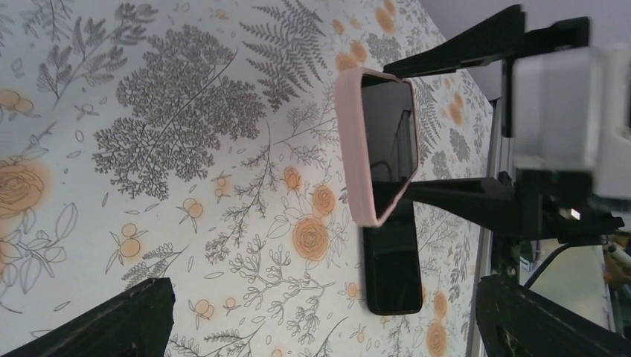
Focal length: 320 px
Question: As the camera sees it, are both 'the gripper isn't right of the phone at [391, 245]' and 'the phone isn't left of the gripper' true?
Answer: yes

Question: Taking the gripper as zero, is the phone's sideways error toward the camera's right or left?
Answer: right

